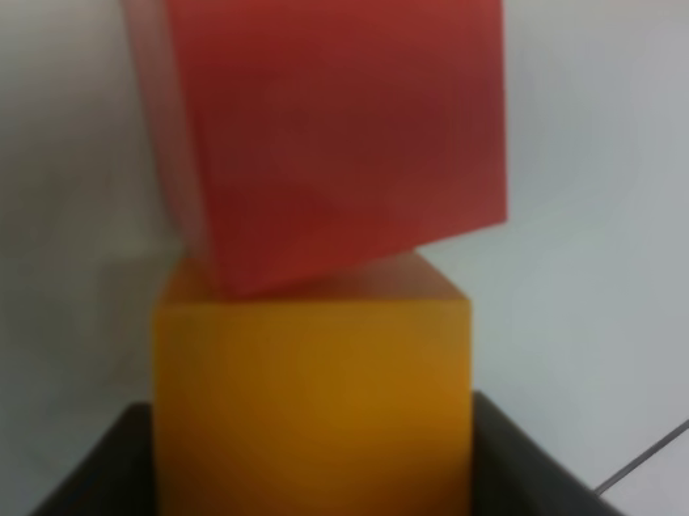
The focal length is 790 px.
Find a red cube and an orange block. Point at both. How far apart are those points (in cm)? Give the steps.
Red cube: pixel (320, 67), depth ≈ 9.0 cm
Orange block: pixel (312, 404), depth ≈ 10.0 cm
Difference in the image plane ≈ 4.1 cm
Depth difference = 10.0 − 9.0 = 1.0 cm
Straight-line distance = √(difference in the image plane² + depth difference²) = √(4.1² + 1.0²) = 4.2 cm
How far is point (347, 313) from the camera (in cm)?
9.8
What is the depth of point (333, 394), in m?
0.100
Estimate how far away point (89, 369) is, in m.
0.134
